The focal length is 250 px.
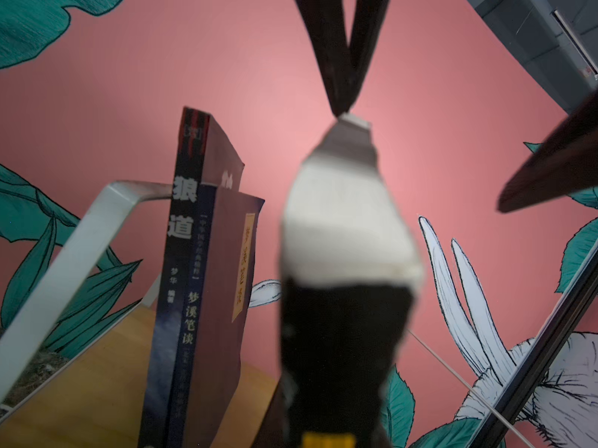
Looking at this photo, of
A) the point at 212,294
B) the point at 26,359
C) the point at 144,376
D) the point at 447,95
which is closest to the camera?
the point at 26,359

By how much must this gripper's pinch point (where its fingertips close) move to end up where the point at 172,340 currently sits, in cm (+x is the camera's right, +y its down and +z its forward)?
(-7.2, 0.4, 4.0)

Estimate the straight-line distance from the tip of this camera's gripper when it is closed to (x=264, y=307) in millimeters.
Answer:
415

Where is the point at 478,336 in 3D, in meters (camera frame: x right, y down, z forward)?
(0.428, 0.250, 0.560)

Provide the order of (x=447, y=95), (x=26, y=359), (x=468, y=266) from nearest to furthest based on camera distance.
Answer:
(x=26, y=359) → (x=447, y=95) → (x=468, y=266)

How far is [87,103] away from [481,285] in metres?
0.824

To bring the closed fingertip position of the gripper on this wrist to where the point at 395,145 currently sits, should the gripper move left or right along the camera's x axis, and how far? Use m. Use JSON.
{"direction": "right", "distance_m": 0.192}

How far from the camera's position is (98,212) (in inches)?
3.94

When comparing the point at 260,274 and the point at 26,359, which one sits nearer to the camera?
the point at 26,359

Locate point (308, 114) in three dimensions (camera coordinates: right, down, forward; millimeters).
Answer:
(19, -188, 469)

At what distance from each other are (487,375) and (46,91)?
1.000 meters

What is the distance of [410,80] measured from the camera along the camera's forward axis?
0.497 m

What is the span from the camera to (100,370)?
0.206 metres

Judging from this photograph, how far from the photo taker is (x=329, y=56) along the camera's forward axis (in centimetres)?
7.4

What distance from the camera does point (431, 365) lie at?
552 millimetres

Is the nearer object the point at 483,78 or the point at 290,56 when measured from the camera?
the point at 290,56

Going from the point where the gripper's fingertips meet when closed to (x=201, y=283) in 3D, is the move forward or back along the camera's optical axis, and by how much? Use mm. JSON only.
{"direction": "forward", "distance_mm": 39}

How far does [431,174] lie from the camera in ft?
1.705

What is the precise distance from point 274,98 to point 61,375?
0.429 metres

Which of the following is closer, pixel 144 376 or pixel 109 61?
pixel 144 376

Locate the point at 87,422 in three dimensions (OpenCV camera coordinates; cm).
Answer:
(-13.7, 12.1, 17.0)

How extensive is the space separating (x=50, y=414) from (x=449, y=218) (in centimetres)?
62.2

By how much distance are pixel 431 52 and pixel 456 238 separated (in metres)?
0.366

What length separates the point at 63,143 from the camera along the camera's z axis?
1.371 ft

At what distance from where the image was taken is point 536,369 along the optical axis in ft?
1.797

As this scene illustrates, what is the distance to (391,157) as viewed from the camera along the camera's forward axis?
0.504 metres

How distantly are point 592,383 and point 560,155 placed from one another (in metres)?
0.749
